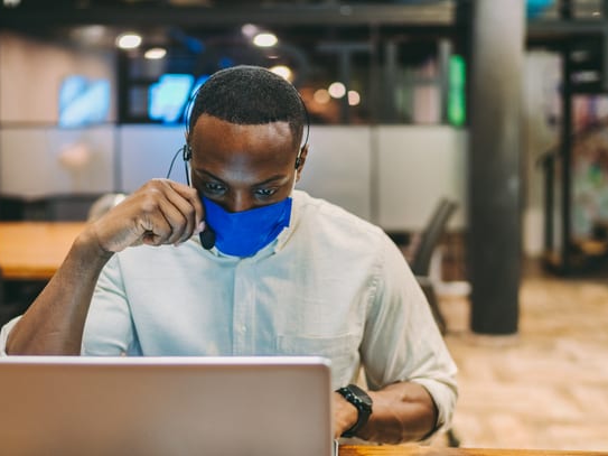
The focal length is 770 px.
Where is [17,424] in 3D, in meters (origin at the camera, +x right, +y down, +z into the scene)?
(-0.33, 0.22, 0.88)

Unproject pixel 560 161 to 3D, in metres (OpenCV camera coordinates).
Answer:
(3.41, -0.88, 10.35)

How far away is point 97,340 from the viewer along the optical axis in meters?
1.38

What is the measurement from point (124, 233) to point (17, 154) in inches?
203

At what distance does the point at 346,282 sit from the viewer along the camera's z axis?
139 cm

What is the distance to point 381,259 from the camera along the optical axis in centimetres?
141

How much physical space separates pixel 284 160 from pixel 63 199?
391cm

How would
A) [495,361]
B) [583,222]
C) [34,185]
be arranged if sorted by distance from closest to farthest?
1. [495,361]
2. [34,185]
3. [583,222]

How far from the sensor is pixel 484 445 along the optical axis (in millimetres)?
3454

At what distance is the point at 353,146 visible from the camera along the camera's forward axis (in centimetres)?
586

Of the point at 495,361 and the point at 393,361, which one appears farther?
the point at 495,361

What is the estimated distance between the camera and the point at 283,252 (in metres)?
1.38

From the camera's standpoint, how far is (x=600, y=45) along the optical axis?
6342mm

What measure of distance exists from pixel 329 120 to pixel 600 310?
2852mm

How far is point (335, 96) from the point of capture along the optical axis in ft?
19.5

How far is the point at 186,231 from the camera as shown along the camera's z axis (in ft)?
3.89

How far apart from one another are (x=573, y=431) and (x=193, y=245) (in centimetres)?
282

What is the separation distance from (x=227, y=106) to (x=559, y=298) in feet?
21.5

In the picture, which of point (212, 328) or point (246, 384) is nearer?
point (246, 384)

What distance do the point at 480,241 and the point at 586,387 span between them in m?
1.37

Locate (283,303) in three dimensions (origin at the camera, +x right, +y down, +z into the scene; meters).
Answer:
(-0.04, 0.13, 1.37)

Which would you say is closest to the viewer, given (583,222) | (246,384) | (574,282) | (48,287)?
(246,384)

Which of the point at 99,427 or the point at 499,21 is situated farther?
the point at 499,21
